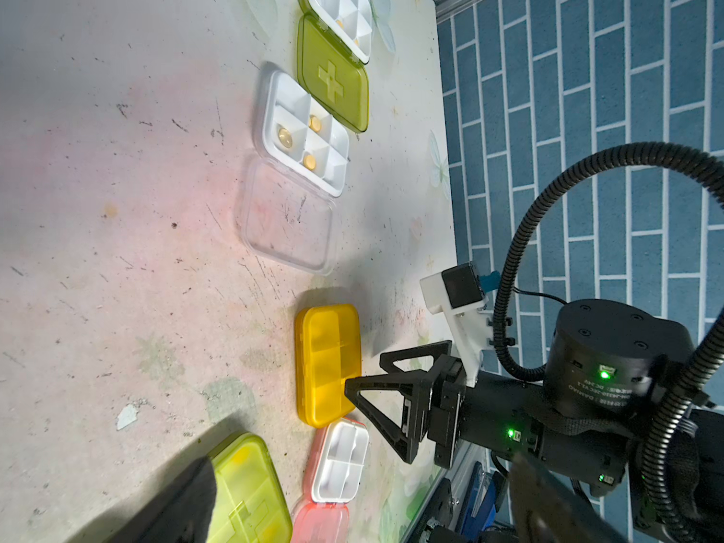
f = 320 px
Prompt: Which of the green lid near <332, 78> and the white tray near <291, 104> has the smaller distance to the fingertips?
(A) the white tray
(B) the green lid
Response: (A) the white tray

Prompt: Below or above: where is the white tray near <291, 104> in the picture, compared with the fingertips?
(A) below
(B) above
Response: (B) above

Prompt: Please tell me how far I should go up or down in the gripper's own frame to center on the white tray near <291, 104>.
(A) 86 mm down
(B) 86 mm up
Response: (B) 86 mm up

